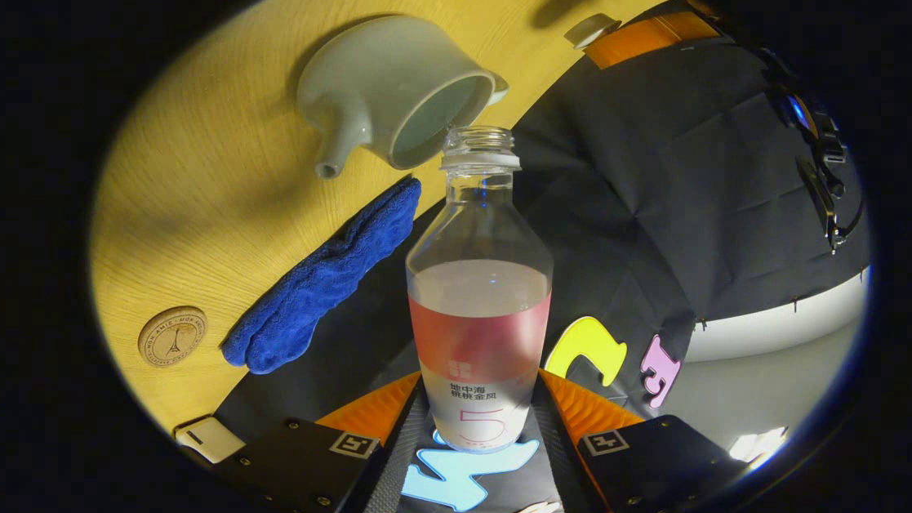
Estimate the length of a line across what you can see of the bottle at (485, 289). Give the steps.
Real size ≈ 4.9 cm
Endpoints: (408, 289), (550, 289)
Size in pixels = 550 - 408 = 142 px
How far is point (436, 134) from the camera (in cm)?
12.8
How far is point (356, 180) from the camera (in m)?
0.214
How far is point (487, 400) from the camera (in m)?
0.093
